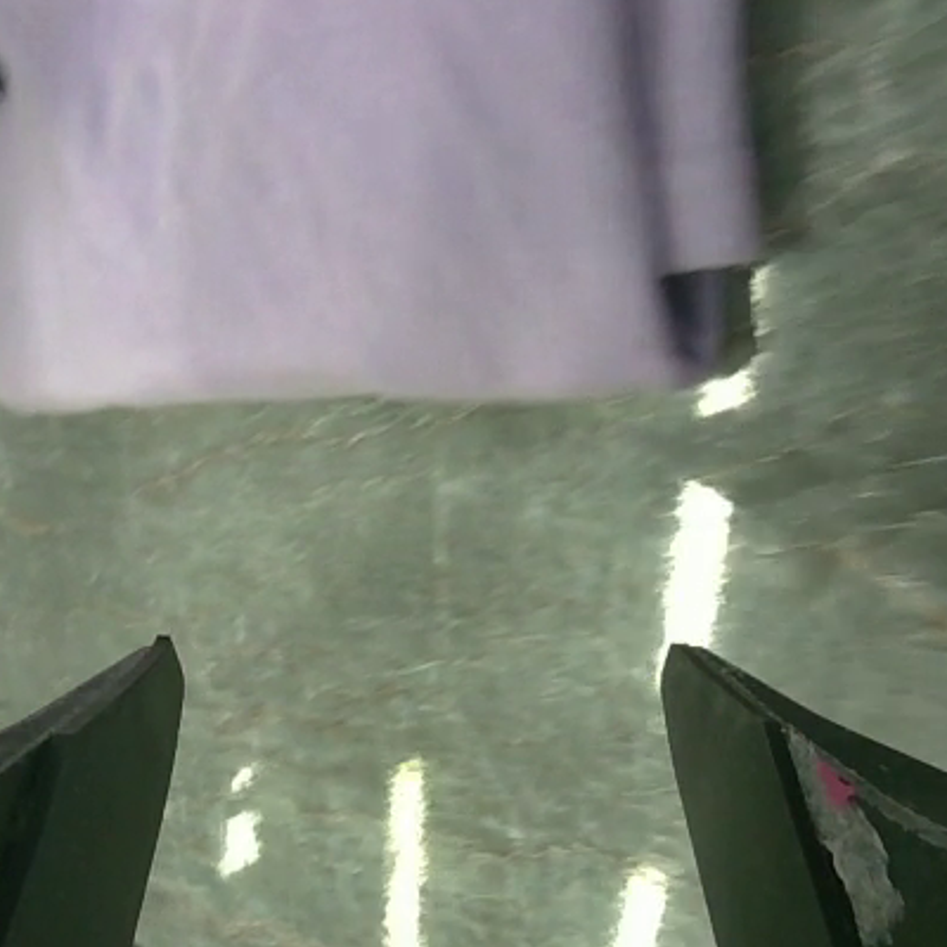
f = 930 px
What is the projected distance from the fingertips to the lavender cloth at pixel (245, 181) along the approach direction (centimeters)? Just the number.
10.8

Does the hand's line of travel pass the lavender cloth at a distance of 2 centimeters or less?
No.

